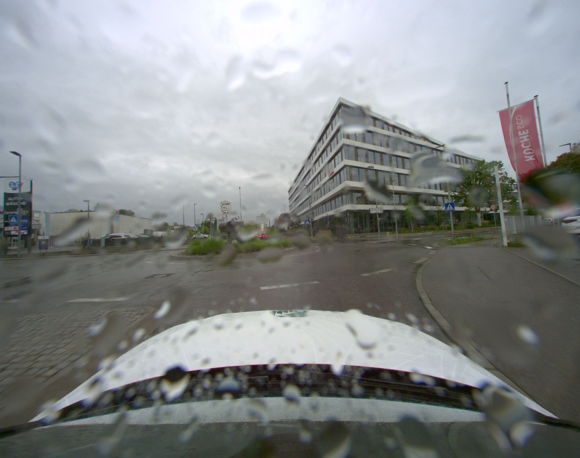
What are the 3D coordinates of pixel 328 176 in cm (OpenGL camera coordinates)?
(926, 1262, -5629)

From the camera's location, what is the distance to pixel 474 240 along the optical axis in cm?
1635

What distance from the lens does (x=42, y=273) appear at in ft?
34.9

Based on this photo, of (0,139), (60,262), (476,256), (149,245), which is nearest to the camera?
(0,139)

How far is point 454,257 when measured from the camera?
9.08m

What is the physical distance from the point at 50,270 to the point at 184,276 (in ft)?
31.0

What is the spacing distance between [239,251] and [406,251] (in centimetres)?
954

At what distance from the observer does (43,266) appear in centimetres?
1337

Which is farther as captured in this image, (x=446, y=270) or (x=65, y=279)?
(x=65, y=279)

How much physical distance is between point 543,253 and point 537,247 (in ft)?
8.65

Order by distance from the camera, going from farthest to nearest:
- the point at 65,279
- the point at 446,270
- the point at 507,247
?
the point at 65,279 > the point at 507,247 > the point at 446,270

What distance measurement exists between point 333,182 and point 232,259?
45072mm

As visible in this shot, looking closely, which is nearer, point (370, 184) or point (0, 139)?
point (0, 139)

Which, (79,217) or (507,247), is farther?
(79,217)

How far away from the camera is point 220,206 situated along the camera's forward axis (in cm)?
1841

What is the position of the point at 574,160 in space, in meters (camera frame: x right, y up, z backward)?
(17.94, 4.29, -15.11)

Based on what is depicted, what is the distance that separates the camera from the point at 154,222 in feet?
219

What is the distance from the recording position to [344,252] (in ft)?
43.8

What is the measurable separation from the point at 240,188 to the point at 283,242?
19.3m

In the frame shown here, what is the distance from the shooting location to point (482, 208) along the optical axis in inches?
1930

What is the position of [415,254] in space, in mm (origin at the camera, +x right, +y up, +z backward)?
(5623, -1129, -10764)

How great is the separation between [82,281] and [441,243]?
18.8m

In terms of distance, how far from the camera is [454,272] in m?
6.29
